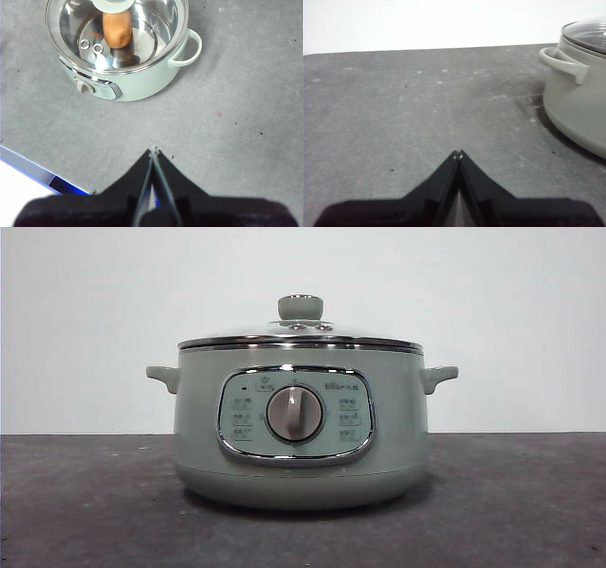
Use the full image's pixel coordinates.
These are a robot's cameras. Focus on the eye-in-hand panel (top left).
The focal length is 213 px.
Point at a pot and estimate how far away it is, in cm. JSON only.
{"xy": [137, 80], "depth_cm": 35.4}
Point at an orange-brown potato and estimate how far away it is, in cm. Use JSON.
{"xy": [117, 27], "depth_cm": 37.3}
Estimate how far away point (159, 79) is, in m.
0.386
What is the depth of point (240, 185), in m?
0.407
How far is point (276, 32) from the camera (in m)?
0.501
